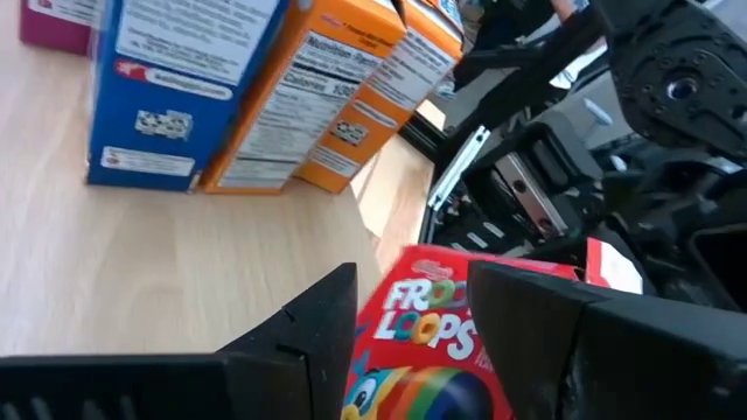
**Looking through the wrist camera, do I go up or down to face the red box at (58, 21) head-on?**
Shift up.

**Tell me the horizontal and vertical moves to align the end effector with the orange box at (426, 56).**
1.2 cm right and 6.4 cm up, then it's aligned.

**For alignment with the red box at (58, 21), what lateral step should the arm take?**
15.6 cm left, roughly.

